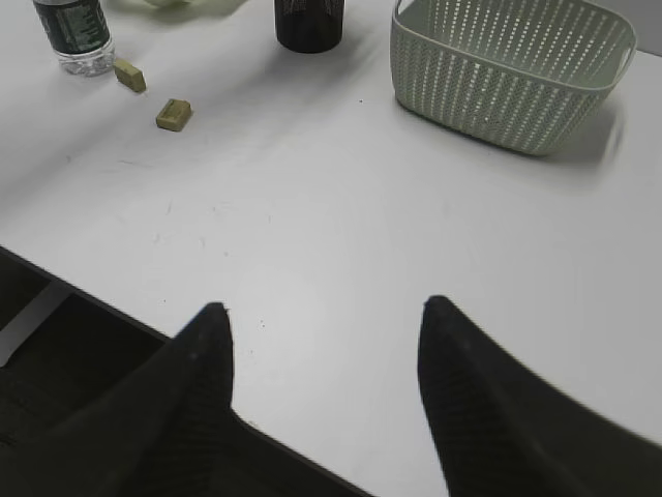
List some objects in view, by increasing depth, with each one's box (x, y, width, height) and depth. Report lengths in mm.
gray plastic basket: [391, 0, 245, 155], 416 mm
small yellow block: [156, 99, 36, 32], 484 mm
clear bottle: [33, 0, 82, 77], 493 mm
small yellow block: [114, 58, 33, 35], 508 mm
black cup: [275, 0, 69, 53], 551 mm

